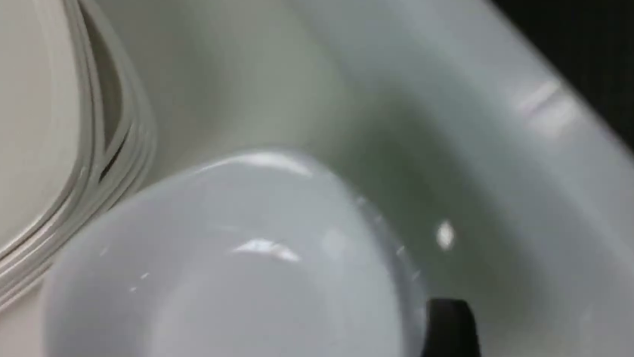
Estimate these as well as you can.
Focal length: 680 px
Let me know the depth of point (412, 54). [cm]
38.4 centimetres

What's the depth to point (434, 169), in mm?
370 millimetres

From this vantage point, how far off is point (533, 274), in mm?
338 millimetres

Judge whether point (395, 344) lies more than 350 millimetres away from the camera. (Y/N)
N

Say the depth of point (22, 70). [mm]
374 millimetres

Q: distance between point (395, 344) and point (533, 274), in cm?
12.9 centimetres

